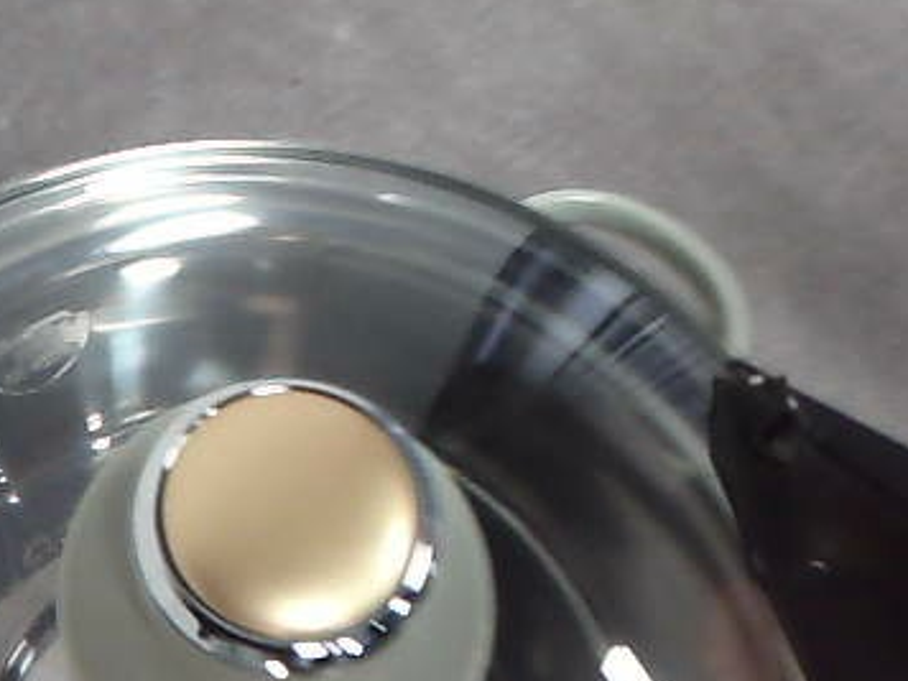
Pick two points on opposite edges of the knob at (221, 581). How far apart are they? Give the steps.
Actual span ≈ 7.2 cm
Opposite edges: (62, 581), (490, 581)
Apparent span = 490 − 62 = 428 px
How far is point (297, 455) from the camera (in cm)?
18.2
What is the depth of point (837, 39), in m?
0.551
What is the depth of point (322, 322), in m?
0.286
